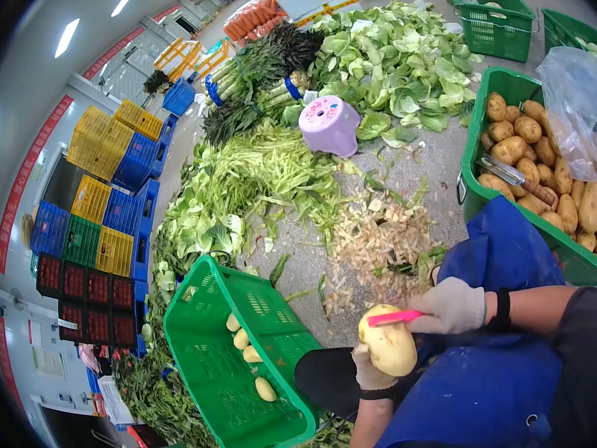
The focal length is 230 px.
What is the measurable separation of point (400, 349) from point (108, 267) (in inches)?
90.64

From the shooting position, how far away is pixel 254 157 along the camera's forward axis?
109.7 cm

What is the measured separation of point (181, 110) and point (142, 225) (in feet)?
5.432

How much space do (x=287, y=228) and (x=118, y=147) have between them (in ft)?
7.815

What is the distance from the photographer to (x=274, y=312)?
2.527 feet

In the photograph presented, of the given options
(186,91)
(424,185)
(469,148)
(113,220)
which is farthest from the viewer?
(186,91)

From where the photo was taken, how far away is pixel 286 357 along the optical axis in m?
0.583

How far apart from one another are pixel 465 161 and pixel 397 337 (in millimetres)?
390

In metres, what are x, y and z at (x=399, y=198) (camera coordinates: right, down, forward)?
(0.384, -0.095, 0.810)

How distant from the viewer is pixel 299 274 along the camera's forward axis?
3.150 feet

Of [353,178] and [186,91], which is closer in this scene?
[353,178]

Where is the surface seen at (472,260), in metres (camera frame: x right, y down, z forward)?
(0.298, 0.066, 0.307)

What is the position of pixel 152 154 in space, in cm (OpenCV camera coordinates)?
(-187.7, -85.8, 239.5)

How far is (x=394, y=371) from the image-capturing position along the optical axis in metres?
0.259

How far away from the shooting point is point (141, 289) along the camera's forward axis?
1.662 meters

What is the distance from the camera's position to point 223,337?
3.323 feet

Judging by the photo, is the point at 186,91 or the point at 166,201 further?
the point at 186,91

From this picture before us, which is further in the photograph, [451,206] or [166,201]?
[166,201]

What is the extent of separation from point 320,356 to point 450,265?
1.130 feet

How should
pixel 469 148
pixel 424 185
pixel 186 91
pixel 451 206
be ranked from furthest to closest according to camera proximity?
pixel 186 91, pixel 424 185, pixel 451 206, pixel 469 148

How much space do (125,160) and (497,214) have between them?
120.73 inches

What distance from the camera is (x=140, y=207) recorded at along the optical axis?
82.49 inches

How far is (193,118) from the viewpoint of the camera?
2.336 meters
